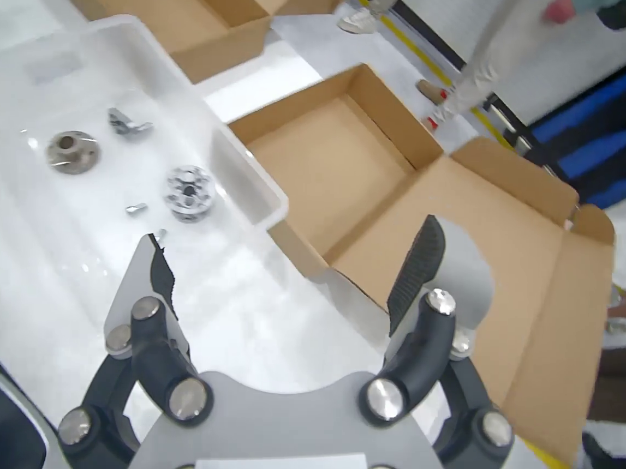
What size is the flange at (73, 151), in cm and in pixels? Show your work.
True size: about 5.2 cm
Endpoints: (61, 172), (84, 133)
Size in the image = sqrt((84 - 61)^2 + (172 - 133)^2) = 45 px
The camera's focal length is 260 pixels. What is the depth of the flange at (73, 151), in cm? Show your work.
Depth = focal length * true size / size in the image = 260 * 5.2 / 45 = 30.0 cm
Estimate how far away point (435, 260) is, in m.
0.09
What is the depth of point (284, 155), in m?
0.41
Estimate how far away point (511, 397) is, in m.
0.22
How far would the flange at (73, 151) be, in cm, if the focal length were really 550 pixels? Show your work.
Depth = focal length * true size / size in the image = 550 * 5.2 / 45 = 63.6 cm
